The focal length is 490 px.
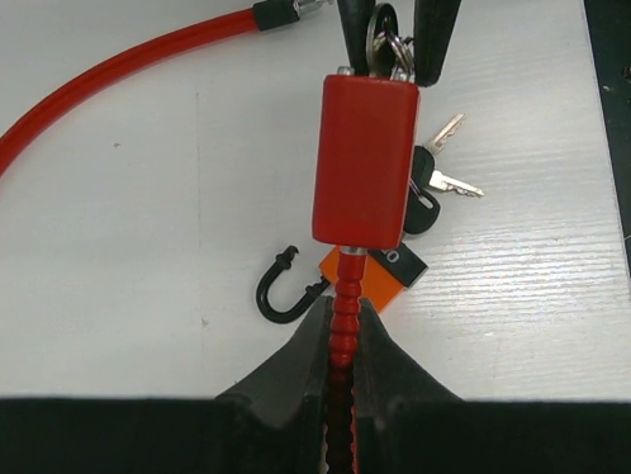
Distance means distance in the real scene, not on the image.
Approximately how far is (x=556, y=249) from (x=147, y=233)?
0.784 feet

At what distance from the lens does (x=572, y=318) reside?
250mm

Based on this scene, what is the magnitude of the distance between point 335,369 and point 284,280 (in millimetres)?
185

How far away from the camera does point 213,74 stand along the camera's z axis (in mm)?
318

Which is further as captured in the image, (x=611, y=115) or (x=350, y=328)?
(x=611, y=115)

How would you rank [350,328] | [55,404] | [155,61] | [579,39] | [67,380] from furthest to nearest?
[155,61] > [67,380] > [579,39] > [350,328] > [55,404]

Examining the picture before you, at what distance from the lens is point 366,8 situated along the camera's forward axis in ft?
0.312

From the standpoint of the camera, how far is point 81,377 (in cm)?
30.2

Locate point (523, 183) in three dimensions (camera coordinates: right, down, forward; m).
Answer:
(0.116, -0.030, 0.267)

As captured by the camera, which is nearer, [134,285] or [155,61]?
[134,285]

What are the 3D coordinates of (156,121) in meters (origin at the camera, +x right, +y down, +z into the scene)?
(-0.100, -0.073, 0.321)

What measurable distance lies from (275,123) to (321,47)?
5.5 centimetres

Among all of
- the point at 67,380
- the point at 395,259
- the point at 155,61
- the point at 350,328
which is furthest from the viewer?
the point at 155,61

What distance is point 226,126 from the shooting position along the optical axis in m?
0.310

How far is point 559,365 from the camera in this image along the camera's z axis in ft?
0.811

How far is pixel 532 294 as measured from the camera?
0.839 feet

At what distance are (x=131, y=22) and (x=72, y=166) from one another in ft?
0.340

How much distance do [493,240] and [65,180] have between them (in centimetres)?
26.9

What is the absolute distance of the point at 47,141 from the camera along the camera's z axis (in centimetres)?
33.6

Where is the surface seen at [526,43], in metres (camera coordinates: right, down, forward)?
(0.123, -0.113, 0.280)

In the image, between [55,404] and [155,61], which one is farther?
[155,61]

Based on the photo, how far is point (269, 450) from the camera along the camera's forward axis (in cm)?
4.5

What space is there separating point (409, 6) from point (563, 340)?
213 mm
